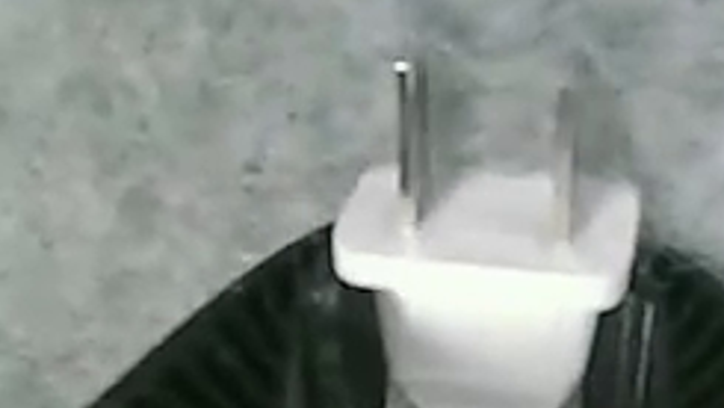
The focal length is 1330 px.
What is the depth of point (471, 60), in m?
0.109
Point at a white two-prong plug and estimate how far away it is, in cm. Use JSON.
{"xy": [497, 270], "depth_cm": 10.5}
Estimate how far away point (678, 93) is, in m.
0.109
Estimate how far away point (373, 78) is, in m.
0.110
